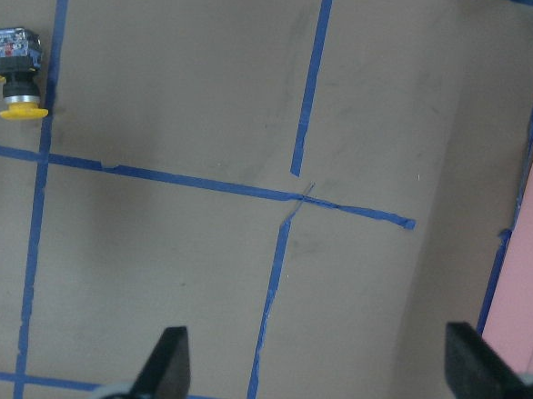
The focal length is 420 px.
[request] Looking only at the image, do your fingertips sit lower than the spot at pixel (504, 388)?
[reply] No.
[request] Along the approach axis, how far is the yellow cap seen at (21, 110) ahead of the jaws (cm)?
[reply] 21.6 centimetres from the fingertips.
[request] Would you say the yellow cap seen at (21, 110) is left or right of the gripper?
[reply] Going by the photo, left.
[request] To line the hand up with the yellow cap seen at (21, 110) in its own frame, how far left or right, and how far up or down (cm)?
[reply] You'd move 24.2 centimetres left and 9.8 centimetres up.
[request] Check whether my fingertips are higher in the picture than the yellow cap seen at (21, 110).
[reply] No.
